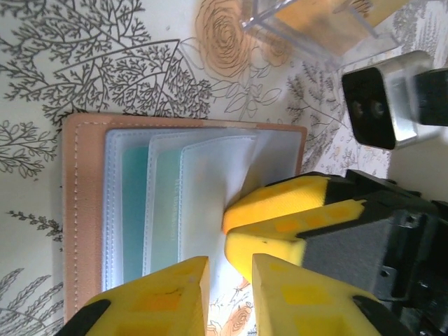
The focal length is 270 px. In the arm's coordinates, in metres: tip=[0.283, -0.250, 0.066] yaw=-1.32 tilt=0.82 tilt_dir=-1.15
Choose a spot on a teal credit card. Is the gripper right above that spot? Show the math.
Teal credit card: pixel (165, 217)
Going straight down, the gripper lands at: (158, 223)
Gap right in the image ≈ 0.003 m
Gap up in the image ≈ 0.001 m
Image right, in the arm's axes = (cos(yaw), sin(yaw)) = (cos(-1.32), sin(-1.32)) = (0.248, -0.969)
Image up, in the arm's axes = (-sin(yaw), cos(yaw)) = (0.969, 0.248)
Move = gap right × image right + gap up × image up = 0.003 × (0.248, -0.969) + 0.001 × (0.969, 0.248) = (0.002, -0.003) m
Target = tip + move = (0.283, -0.250) + (0.002, -0.003) = (0.285, -0.253) m
Distance to move = √(0.002² + (-0.003)²) = 0.004 m
Lined up (within 0.02 m)? 0.004 < 0.02, so yes
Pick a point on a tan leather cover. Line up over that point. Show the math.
Tan leather cover: pixel (85, 131)
Going straight down, the gripper lands at: (158, 223)
Gap right in the image ≈ -0.024 m
Gap up in the image ≈ 0.045 m
Image right, in the arm's axes = (cos(yaw), sin(yaw)) = (cos(-1.32), sin(-1.32)) = (0.248, -0.969)
Image up, in the arm's axes = (-sin(yaw), cos(yaw)) = (0.969, 0.248)
Move = gap right × image right + gap up × image up = -0.024 × (0.248, -0.969) + 0.045 × (0.969, 0.248) = (0.038, 0.034) m
Target = tip + move = (0.283, -0.250) + (0.038, 0.034) = (0.321, -0.216) m
Distance to move = √(0.038² + 0.034²) = 0.051 m
Lined up already (within 0.02 m)? 0.051 ≥ 0.02, so no
